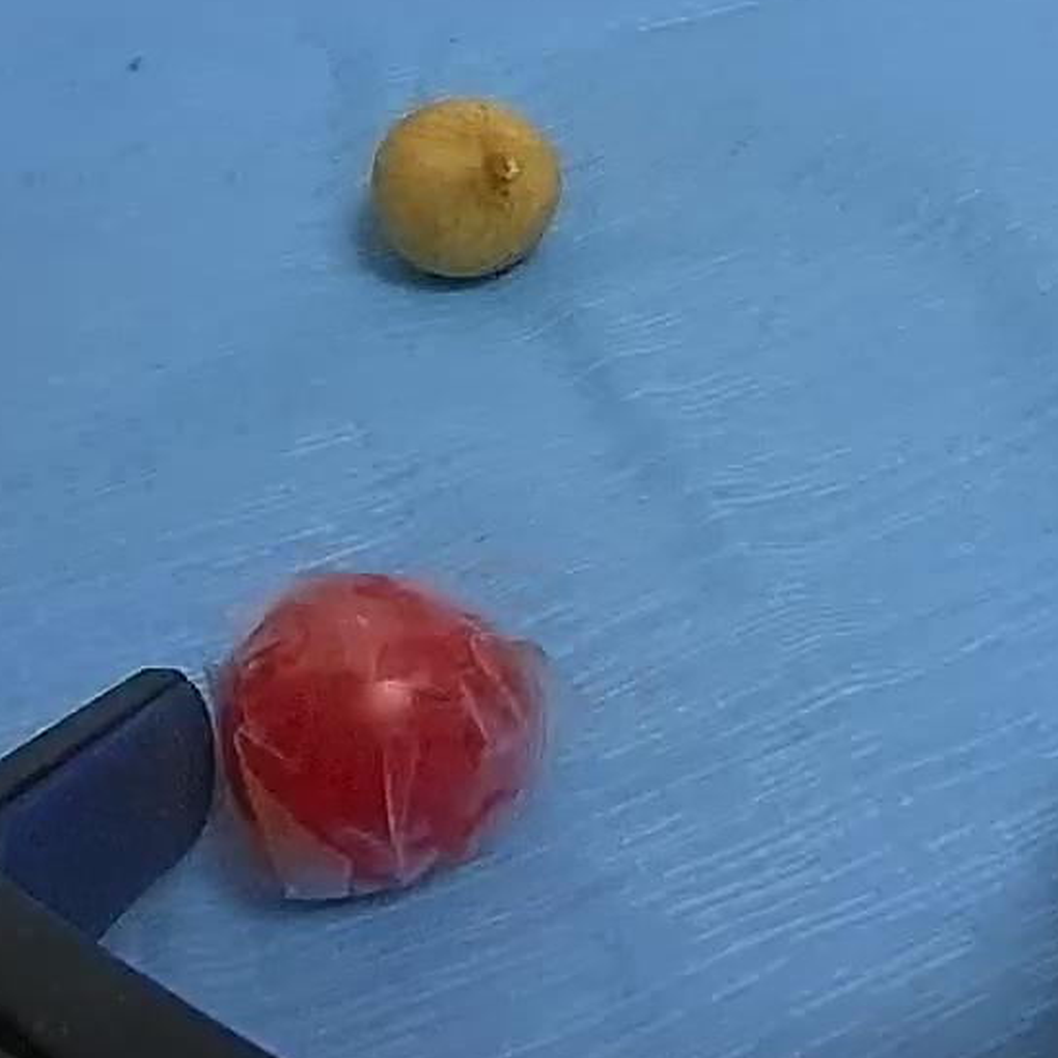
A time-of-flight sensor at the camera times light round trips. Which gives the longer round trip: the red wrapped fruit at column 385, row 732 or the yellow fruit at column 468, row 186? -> The yellow fruit
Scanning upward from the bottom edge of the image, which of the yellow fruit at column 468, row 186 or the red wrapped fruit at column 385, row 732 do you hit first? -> The red wrapped fruit
